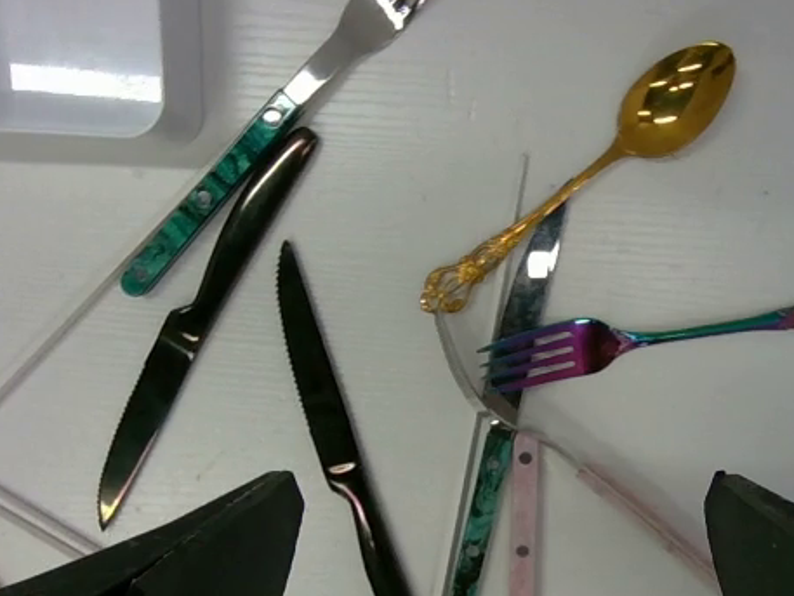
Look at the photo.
Between the teal handle at [278, 117] and the slim pale utensil handle at [525, 450], which has the larger pixel column number, counting from the image's left edge: the slim pale utensil handle at [525, 450] or the teal handle at [278, 117]?
A) the slim pale utensil handle
B) the teal handle
A) the slim pale utensil handle
If the slim pale utensil handle at [525, 450] were moved slightly leftward in the frame, would it get farther from the teal handle at [278, 117] in the image?
A) yes
B) no
B) no
